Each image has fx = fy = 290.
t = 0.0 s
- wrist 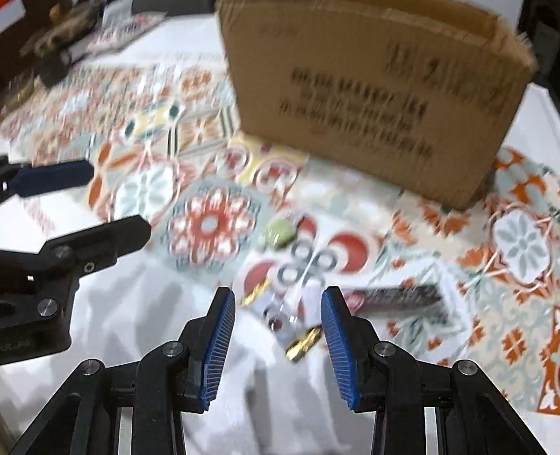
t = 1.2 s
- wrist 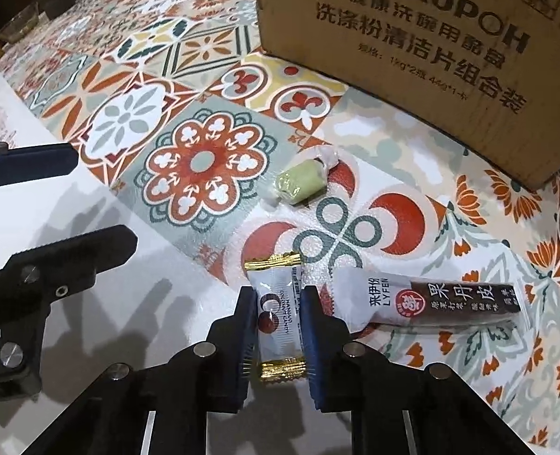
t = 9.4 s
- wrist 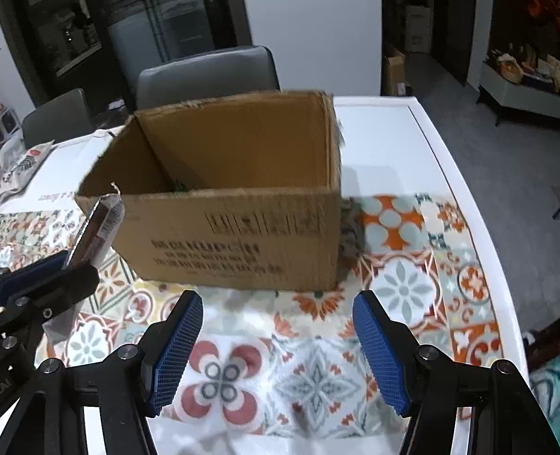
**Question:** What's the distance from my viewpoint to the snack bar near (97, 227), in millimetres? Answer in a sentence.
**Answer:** That's 132 millimetres.

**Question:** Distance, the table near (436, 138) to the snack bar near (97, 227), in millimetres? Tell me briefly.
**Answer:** Best guess: 499 millimetres.

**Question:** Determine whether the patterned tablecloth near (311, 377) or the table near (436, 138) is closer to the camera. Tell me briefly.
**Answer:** the patterned tablecloth

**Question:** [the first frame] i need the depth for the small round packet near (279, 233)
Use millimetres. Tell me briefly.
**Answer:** Estimated at 221 millimetres.

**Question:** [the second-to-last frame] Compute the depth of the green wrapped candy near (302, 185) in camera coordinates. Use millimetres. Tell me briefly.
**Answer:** Roughly 143 millimetres from the viewpoint.

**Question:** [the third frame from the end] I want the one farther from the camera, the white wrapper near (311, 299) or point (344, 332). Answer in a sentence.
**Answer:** It's the white wrapper near (311, 299).

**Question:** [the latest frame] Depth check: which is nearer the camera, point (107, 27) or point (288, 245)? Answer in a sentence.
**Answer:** Point (288, 245) sits closer.

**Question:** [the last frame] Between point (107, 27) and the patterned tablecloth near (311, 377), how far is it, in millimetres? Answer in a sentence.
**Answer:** The distance is about 1759 millimetres.

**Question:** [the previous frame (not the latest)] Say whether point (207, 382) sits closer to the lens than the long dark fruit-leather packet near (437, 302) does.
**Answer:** yep

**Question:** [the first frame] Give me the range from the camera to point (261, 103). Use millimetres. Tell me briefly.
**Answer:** Estimated at 240 millimetres.

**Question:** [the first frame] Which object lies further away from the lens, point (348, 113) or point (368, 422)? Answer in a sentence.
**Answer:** The more distant is point (348, 113).

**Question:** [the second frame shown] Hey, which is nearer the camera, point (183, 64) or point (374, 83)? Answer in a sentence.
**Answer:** That's point (374, 83).

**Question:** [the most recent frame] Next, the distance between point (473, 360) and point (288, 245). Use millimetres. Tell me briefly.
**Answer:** ~221 millimetres

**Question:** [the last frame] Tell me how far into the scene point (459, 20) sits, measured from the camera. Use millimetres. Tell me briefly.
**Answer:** Around 1762 millimetres.

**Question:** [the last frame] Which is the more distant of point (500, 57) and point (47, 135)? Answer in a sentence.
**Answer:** Point (500, 57) is deeper.

